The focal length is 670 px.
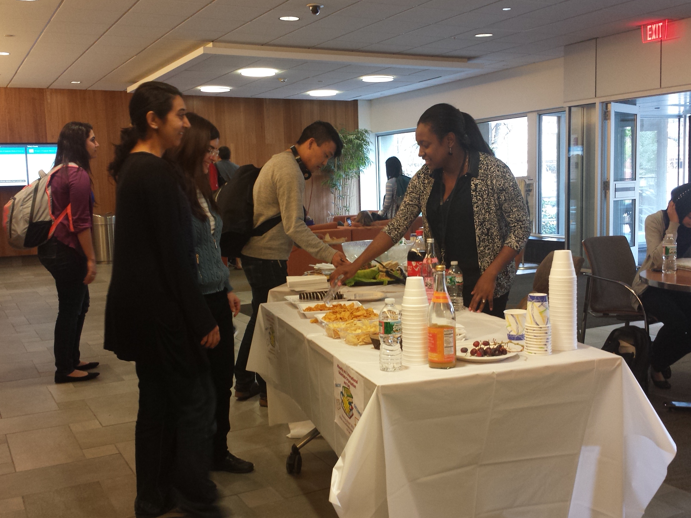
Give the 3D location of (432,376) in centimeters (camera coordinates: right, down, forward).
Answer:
(24, 33, 188)

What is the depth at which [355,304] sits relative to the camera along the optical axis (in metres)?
2.76

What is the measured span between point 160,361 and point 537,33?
711cm

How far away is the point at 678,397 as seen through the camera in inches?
156

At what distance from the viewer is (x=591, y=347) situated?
2.13 meters

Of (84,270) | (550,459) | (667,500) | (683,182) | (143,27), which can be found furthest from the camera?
(683,182)

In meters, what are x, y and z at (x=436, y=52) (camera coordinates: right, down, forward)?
(1.26, -2.86, 9.27)

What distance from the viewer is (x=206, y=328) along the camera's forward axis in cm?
222

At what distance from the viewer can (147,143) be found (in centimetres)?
229

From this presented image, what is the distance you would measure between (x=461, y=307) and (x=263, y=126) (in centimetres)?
1120

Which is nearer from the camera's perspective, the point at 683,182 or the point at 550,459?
the point at 550,459

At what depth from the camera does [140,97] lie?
2.26m

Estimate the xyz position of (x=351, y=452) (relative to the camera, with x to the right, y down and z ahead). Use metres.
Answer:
(0.02, 0.53, 1.83)

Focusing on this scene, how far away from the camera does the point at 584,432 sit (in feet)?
6.71

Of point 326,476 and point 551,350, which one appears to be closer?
point 551,350

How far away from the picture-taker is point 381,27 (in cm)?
756

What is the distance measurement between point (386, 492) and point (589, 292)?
286 centimetres

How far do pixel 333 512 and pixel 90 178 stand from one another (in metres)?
2.64

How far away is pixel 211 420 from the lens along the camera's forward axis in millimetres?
2359

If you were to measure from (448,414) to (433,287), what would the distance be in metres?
0.75

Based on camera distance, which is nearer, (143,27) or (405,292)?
(405,292)

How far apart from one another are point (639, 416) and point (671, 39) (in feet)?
22.1

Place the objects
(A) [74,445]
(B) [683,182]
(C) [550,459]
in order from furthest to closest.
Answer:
(B) [683,182] → (A) [74,445] → (C) [550,459]
